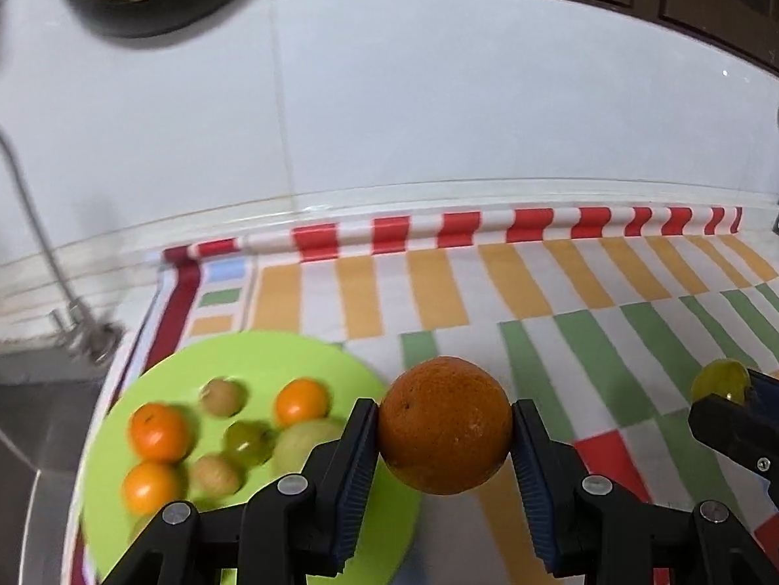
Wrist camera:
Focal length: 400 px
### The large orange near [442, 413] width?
3.6 centimeters

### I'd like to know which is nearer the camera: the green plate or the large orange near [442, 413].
the large orange

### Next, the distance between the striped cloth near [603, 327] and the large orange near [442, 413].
25.5 centimeters

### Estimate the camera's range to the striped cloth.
31.7 centimeters

